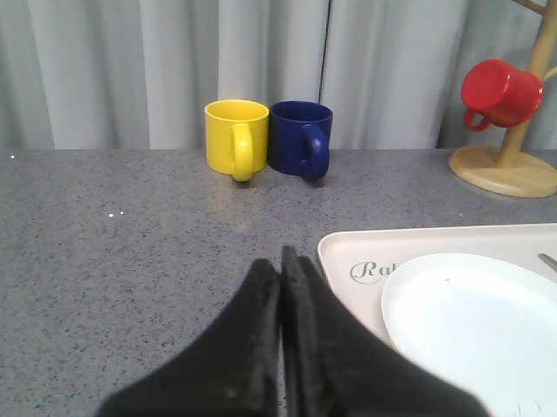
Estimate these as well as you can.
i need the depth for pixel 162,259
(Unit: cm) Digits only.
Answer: 43.1
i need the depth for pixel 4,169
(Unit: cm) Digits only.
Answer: 57.2
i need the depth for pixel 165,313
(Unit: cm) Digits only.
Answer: 37.0
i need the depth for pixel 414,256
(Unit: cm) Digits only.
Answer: 45.2
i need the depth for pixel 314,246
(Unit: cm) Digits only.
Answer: 46.2
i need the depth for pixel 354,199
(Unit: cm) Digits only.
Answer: 54.9
